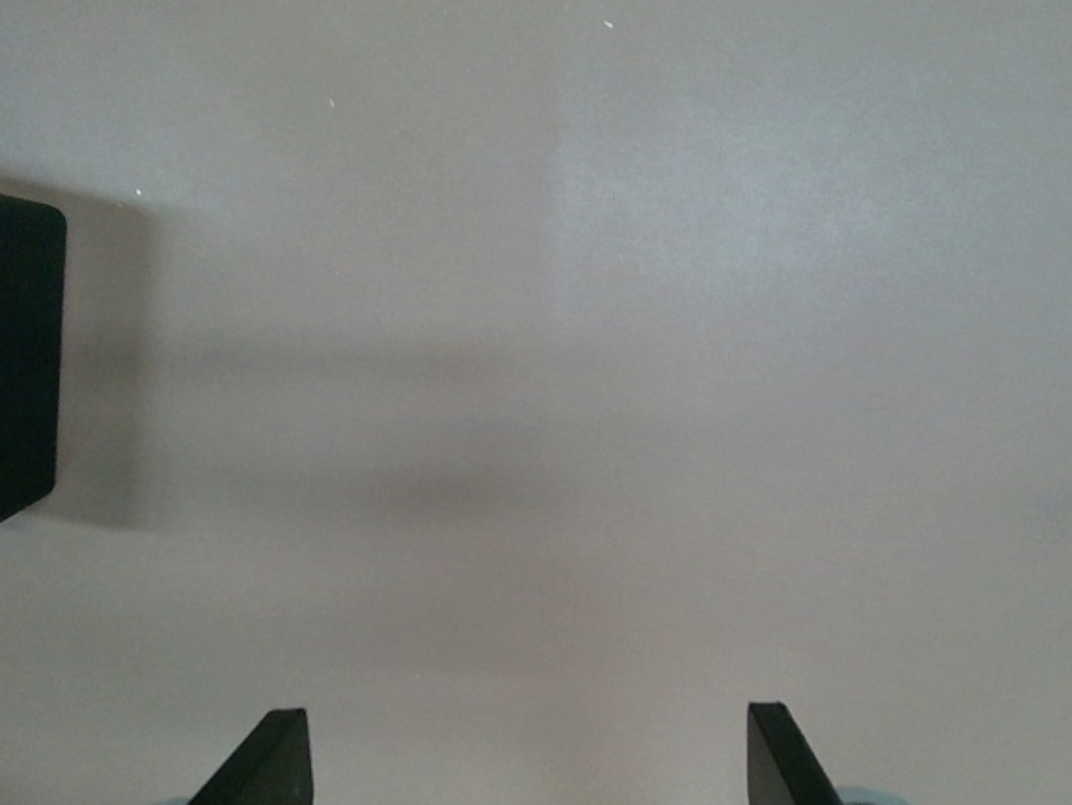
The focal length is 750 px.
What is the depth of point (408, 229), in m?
0.533
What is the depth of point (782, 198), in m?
0.525
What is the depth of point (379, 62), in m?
0.507
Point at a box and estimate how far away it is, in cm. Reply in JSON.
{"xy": [8, 358], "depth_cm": 49.4}
